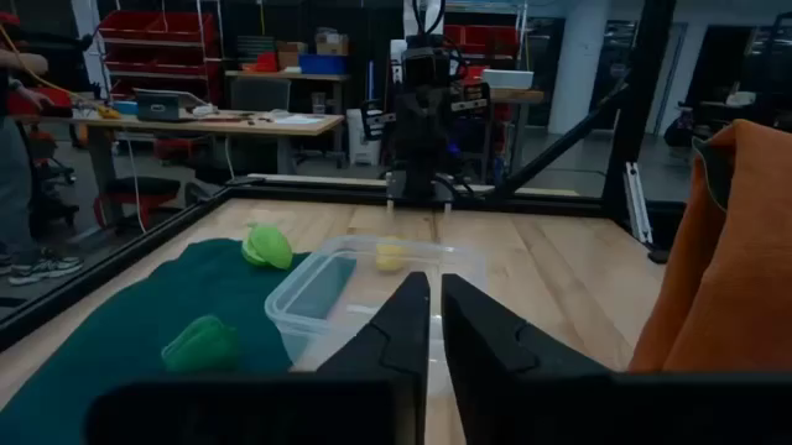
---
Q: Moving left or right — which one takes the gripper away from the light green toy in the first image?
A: right
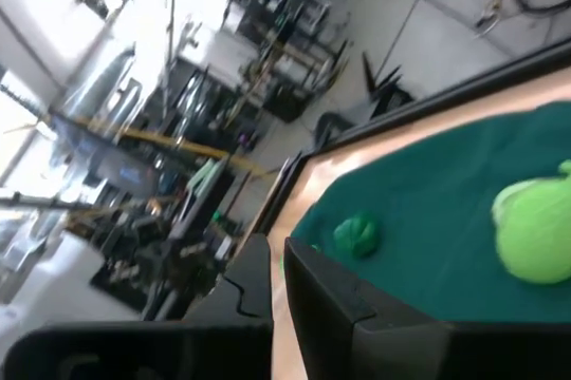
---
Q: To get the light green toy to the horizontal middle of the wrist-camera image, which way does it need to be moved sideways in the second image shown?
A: left
